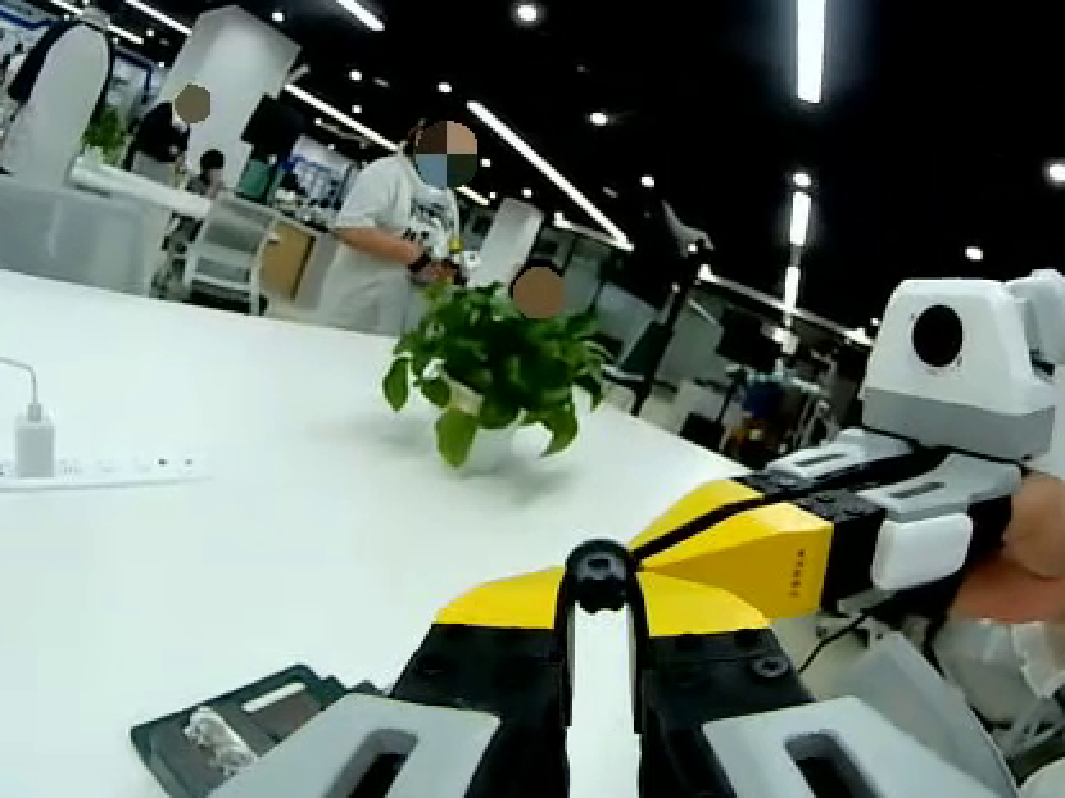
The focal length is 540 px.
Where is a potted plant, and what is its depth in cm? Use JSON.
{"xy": [501, 373], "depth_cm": 77.7}
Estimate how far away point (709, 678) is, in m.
0.071
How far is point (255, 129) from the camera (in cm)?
331.5
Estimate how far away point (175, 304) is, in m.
0.862
